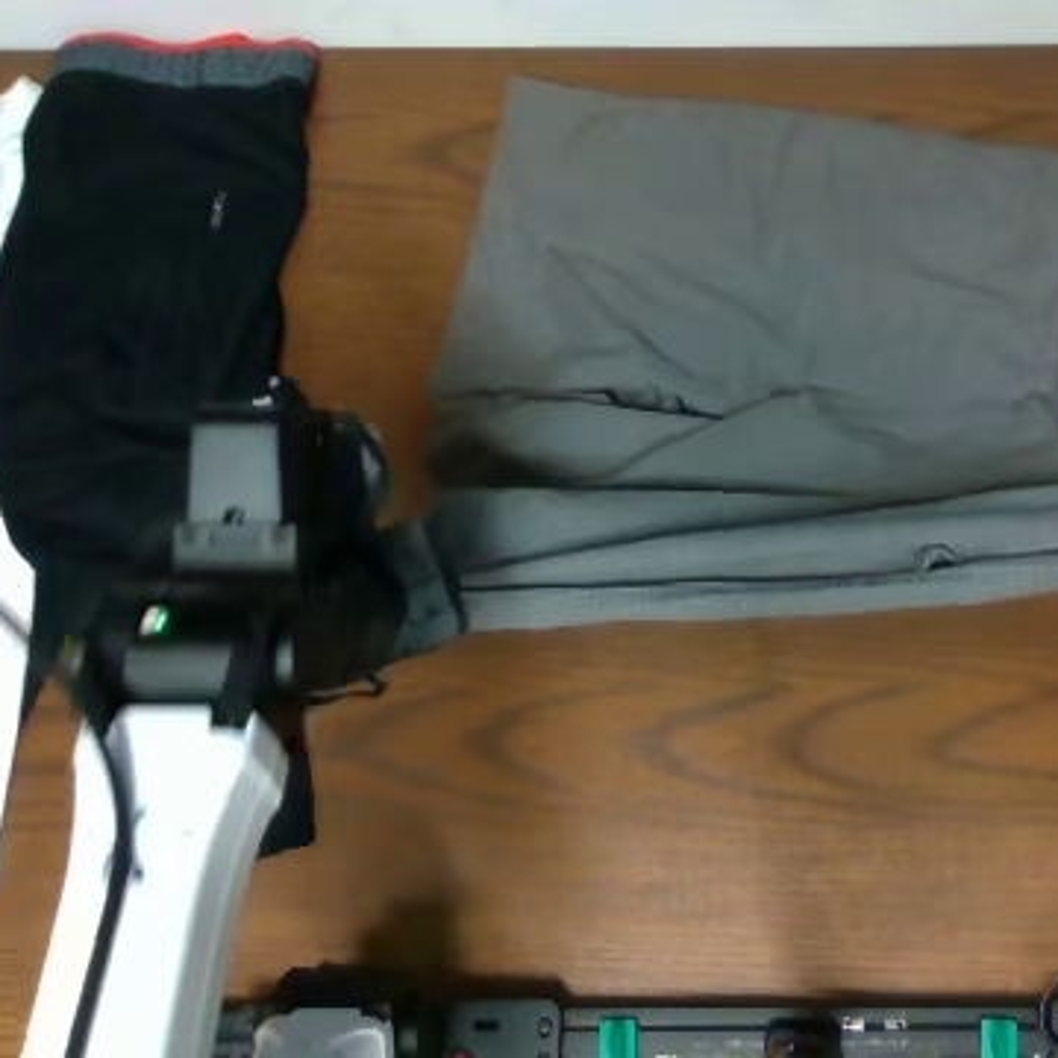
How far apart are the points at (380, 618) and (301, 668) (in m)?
0.12
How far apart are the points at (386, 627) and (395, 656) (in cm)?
2.4
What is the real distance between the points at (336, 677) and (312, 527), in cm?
12.6
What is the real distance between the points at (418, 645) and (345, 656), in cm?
5.5
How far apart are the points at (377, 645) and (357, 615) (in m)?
0.04
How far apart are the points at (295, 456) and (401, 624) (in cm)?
12.9
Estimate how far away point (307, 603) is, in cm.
53.6
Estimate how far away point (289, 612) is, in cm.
52.1
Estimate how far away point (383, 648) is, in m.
0.67
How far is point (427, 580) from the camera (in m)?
0.68
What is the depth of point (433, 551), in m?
0.68
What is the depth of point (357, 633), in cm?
62.9
